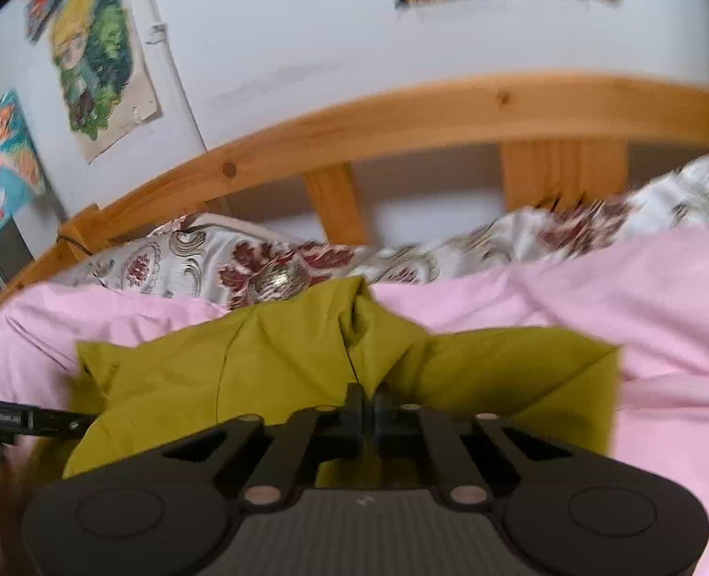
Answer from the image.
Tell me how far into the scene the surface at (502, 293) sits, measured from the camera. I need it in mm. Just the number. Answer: 166
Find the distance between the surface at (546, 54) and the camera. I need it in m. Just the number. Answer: 0.23
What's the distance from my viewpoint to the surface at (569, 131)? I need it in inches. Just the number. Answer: 8
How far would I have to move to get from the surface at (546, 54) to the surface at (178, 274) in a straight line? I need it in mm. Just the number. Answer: 439
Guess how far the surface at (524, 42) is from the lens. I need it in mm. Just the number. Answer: 233
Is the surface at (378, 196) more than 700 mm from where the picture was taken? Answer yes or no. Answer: No.
